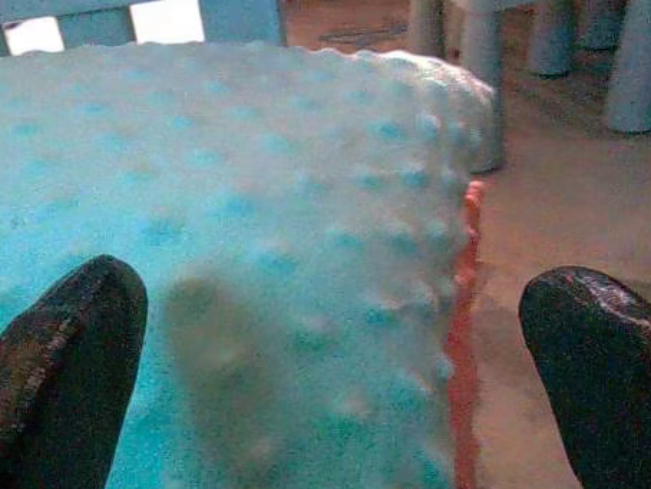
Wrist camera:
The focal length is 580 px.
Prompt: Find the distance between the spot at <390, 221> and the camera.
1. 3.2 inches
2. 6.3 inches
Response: 2.

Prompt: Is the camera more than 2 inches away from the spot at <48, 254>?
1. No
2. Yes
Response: 2.

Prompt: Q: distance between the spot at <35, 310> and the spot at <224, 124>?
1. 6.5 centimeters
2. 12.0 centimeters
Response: 2.

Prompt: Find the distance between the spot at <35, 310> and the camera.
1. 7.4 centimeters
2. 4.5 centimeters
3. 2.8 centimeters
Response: 1.

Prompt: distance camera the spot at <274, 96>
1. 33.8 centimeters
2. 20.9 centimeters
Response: 2.

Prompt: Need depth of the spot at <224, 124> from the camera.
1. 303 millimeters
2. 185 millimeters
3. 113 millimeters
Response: 2.

